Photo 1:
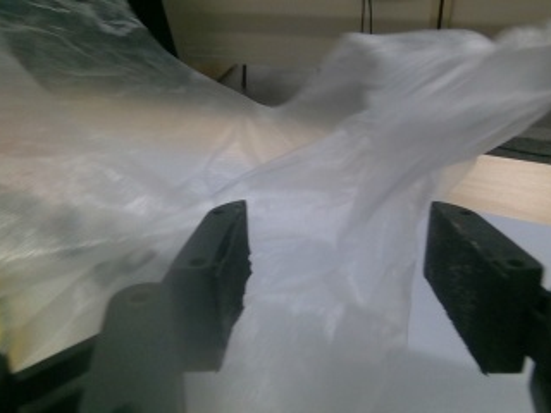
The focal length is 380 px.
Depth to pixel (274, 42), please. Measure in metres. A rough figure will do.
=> 1.4
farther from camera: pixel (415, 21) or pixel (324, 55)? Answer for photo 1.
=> pixel (324, 55)
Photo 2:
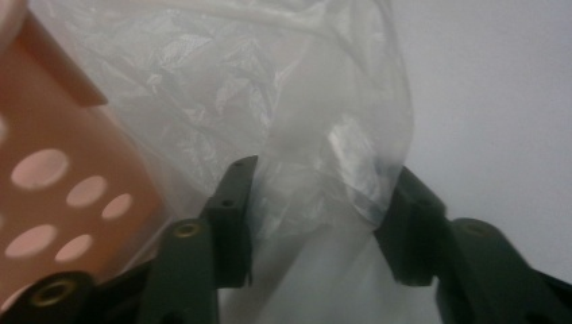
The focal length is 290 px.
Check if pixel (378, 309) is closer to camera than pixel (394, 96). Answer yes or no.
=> yes
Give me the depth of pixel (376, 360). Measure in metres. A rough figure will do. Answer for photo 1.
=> 0.2
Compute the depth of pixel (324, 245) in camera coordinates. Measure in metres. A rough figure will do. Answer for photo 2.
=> 0.1
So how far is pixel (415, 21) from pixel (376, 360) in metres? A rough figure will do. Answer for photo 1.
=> 1.3
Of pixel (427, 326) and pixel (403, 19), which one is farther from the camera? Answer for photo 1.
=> pixel (403, 19)
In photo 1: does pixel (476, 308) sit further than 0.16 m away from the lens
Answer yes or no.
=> no
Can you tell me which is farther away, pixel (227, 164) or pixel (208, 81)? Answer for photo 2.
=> pixel (208, 81)
